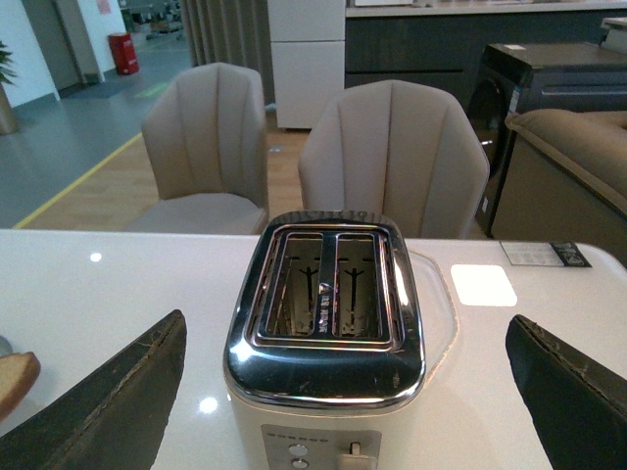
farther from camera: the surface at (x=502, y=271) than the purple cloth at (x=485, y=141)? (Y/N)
I don't see the purple cloth anywhere in the frame.
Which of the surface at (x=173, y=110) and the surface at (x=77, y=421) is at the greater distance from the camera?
the surface at (x=173, y=110)
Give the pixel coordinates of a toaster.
(x=328, y=324)
